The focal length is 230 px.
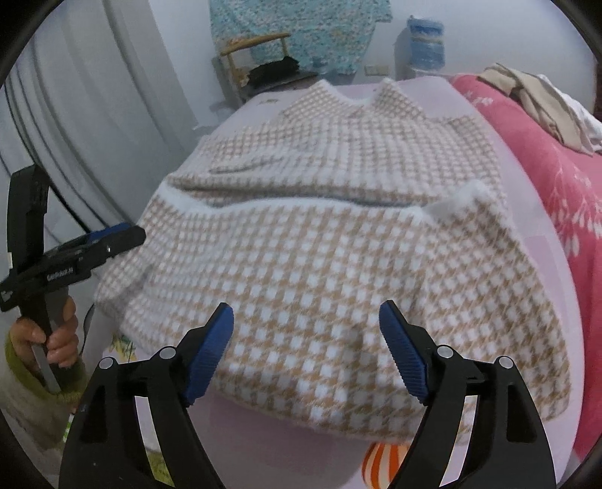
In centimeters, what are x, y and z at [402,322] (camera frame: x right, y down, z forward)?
(4.1, 3.2, 9.0)

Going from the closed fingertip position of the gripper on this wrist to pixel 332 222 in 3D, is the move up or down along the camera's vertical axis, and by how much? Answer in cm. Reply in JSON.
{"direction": "up", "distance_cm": 5.5}

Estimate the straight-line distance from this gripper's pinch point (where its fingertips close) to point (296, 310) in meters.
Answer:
0.016

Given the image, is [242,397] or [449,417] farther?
[242,397]

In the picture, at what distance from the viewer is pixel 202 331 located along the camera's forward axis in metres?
0.084

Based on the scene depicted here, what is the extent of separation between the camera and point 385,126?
24.9cm

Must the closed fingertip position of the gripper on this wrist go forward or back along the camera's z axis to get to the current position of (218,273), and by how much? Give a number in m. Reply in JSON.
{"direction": "forward", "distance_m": 0.035}

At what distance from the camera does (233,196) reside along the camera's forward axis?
239 millimetres

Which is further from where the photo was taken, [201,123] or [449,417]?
[201,123]

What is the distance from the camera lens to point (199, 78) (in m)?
1.199

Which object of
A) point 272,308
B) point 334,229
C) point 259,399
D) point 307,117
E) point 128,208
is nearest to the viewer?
point 259,399

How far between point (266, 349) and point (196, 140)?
1543 mm

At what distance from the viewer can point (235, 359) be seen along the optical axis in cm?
12.7

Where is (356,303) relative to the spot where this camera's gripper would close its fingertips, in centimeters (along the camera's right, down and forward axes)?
(3.1, 0.1, 1.9)

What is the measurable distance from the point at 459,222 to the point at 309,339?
0.466 feet

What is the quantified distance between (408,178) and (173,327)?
0.235m

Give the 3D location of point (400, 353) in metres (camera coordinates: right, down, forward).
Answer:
(0.038, 0.044, 0.083)

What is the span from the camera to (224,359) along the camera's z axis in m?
0.128

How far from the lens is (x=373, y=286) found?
0.154 metres

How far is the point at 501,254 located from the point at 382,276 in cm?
9.6

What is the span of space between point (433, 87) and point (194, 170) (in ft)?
1.748

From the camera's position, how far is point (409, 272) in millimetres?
146

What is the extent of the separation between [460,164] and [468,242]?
0.099 metres

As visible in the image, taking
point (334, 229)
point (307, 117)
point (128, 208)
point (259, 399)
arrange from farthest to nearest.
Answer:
1. point (128, 208)
2. point (307, 117)
3. point (334, 229)
4. point (259, 399)

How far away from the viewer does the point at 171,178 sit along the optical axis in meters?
0.267

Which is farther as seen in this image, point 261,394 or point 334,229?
point 334,229

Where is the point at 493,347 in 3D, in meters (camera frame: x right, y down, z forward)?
(0.115, 0.062, 0.098)
